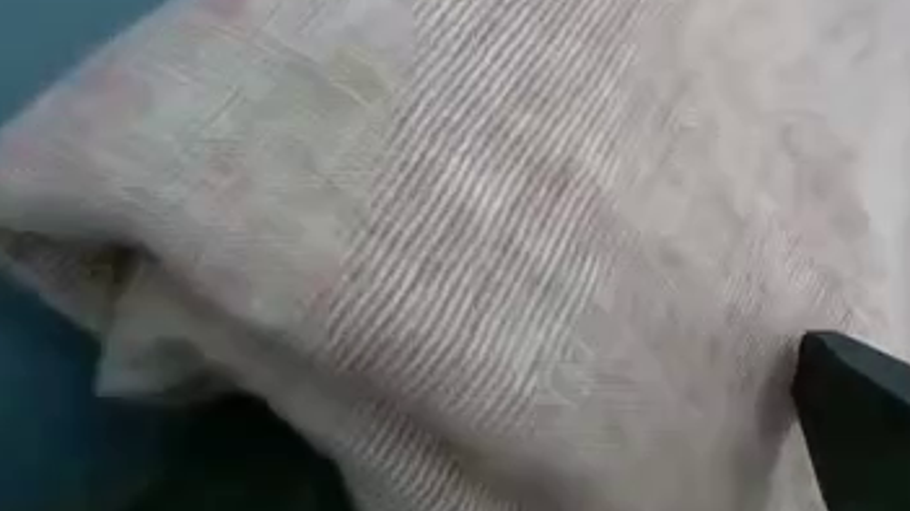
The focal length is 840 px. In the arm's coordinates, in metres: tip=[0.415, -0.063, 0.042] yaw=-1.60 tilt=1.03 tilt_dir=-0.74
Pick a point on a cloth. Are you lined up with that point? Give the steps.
Cloth: pixel (688, 76)
Going straight down, the gripper lands at: (580, 374)
Offset right in the picture ≈ 0.000 m
Offset up in the picture ≈ 0.036 m
Picture right, in the arm's axes = (cos(yaw), sin(yaw)) = (cos(-1.60), sin(-1.60)) = (-0.029, -1.000)
Picture up, in the arm's axes = (-sin(yaw), cos(yaw)) = (1.000, -0.029)
Move = offset right · picture right + offset up · picture up = 0.000 · (-0.029, -1.000) + 0.036 · (1.000, -0.029) = (0.036, -0.001) m
New position = tip + move = (0.415, -0.063) + (0.036, -0.001) = (0.451, -0.064) m
Distance to move = √(0.036² + (-0.001)²) = 0.036 m
Lined up (within 0.02 m)? 0.036 ≥ 0.02, so no
